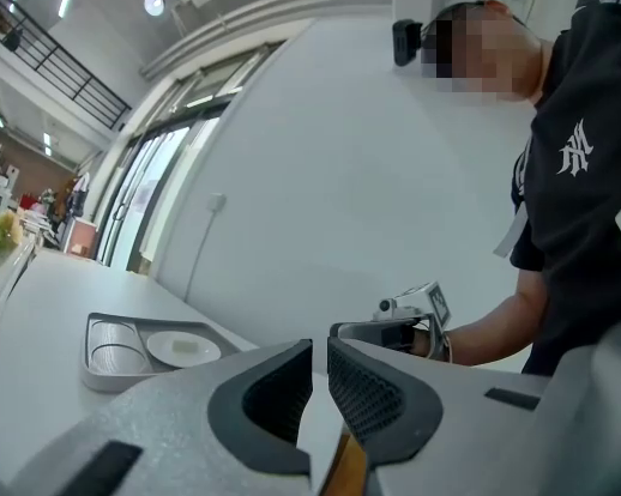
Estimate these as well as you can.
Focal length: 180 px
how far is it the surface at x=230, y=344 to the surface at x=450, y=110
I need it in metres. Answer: I'd say 1.444m.
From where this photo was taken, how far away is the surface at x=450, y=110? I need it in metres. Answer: Close to 0.719m.
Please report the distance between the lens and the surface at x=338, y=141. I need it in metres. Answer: The depth is 0.809m.
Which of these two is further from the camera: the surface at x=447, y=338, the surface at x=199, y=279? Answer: The more distant is the surface at x=199, y=279.
